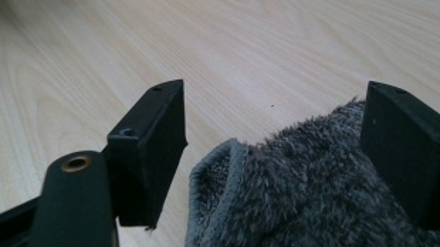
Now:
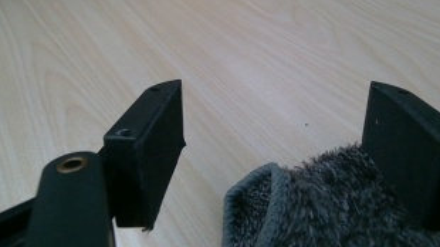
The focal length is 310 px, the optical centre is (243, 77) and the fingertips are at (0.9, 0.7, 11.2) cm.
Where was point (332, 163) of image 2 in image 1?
[291, 138]
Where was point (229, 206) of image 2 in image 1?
[194, 182]
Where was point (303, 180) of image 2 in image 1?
[261, 154]
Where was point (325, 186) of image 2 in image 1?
[285, 160]
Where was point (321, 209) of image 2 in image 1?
[278, 179]
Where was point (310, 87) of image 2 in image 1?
[277, 71]
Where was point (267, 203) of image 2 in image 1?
[227, 176]
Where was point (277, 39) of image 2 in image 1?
[246, 26]
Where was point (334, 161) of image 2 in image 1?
[293, 135]
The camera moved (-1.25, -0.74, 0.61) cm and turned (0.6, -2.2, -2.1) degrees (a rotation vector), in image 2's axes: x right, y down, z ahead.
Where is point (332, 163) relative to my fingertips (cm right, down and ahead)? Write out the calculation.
Match in image 1: (291, 138)
Lens distortion: small
With the camera's turn undone = (291, 138) rotated by (-0.6, 2.2, 2.1) degrees = (301, 144)
Disparity in x = 301 - 332 = -31 px
Pixels from centre = 301 - 243 = 58 px
Depth = (focal length · move right - pixels from centre · move ahead) / disparity = (310 · (-1.25) - 58 · 0.61) / (-31) = (-387.5 - 35.38) / (-31) = -422.88 / (-31) = 13.6 cm
Right of the camera = (x - centre x) · depth / focal length = (332 - 243) · 13.6 / 310 = 3.9 cm
Down from the camera = (y - centre y) · depth / focal length = (163 - 77) · 13.6 / 310 = 3.8 cm
Offset = (right, down, depth) - fingertips = (3.9, 3.8, 13.6) - (0.9, 0.7, 11.2) = (3.0, 3.1, 2.4) cm
Between the fingers? no
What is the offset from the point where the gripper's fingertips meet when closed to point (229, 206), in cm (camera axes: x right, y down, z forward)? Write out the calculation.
Match in image 1: (194, 182)
Lens distortion: small
With the camera's turn undone = (194, 182) rotated by (-0.6, 2.2, 2.1) degrees = (202, 183)
Disparity in x = 202 - 229 = -27 px
Pixels from centre = 202 - 243 = -41 px
Depth = (focal length · move right - pixels from centre · move ahead) / disparity = (310 · (-1.25) - (-41) · 0.61) / (-27) = (-387.5 - (-25.01)) / (-27) = -362.49 / (-27) = 13.4 cm
Right of the camera = (x - centre x) · depth / focal length = (229 - 243) · 13.4 / 310 = -0.6 cm
Down from the camera = (y - centre y) · depth / focal length = (206 - 77) · 13.4 / 310 = 5.6 cm
Offset = (right, down, depth) - fingertips = (-0.6, 5.6, 13.4) - (0.9, 0.7, 11.2) = (-1.5, 4.9, 2.2) cm
Between the fingers? no
